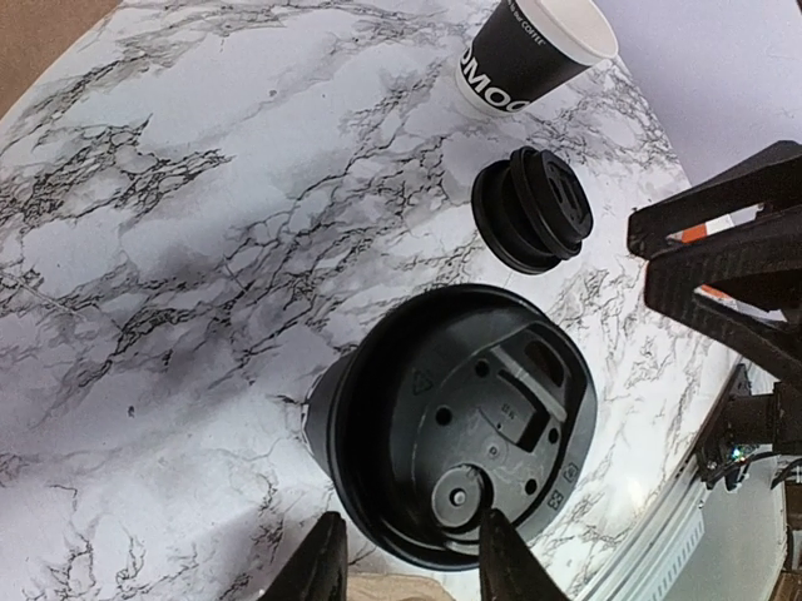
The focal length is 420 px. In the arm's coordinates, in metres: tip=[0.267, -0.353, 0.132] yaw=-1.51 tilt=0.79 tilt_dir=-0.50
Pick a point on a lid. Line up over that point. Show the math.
Lid: pixel (458, 426)
Where the gripper would land: (401, 523)
Gap right in the picture ≈ 0.014 m
Gap up in the picture ≈ 0.025 m
Picture right, in the arm's axes = (cos(yaw), sin(yaw)) = (cos(-1.51), sin(-1.51)) = (0.061, -0.998)
Picture up, in the arm's axes = (-sin(yaw), cos(yaw)) = (0.998, 0.061)
Move = gap right · picture right + gap up · picture up = 0.014 · (0.061, -0.998) + 0.025 · (0.998, 0.061) = (0.026, -0.012) m
New position = tip + move = (0.267, -0.353) + (0.026, -0.012) = (0.293, -0.365) m
Length of the move = √(0.026² + (-0.012)²) = 0.029 m
Lined up to begin with (within 0.02 m)? 0.029 ≥ 0.02, so no
